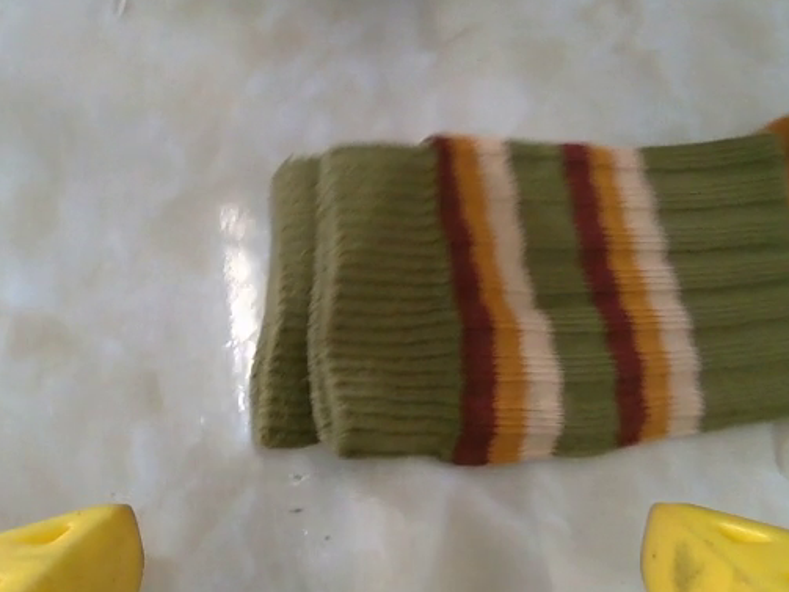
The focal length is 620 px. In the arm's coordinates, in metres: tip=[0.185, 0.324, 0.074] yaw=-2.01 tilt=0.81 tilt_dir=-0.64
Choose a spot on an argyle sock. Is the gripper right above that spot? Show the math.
Argyle sock: at (526, 300)
Where the gripper would land: (337, 531)
Gap right in the picture ≈ 0.048 m
Gap up in the picture ≈ 0.059 m
Picture right, in the arm's axes = (cos(yaw), sin(yaw)) = (cos(-2.01), sin(-2.01)) = (-0.425, -0.905)
Picture up, in the arm's axes = (-sin(yaw), cos(yaw)) = (0.905, -0.425)
Move = gap right × picture right + gap up × picture up = 0.048 × (-0.425, -0.905) + 0.059 × (0.905, -0.425) = (0.033, -0.069) m
Goal = tip + move = (0.185, 0.324) + (0.033, -0.069) = (0.218, 0.255) m
Distance to move = √(0.033² + (-0.069)²) = 0.076 m
Lined up (within 0.02 m)? 0.076 ≥ 0.02, so no
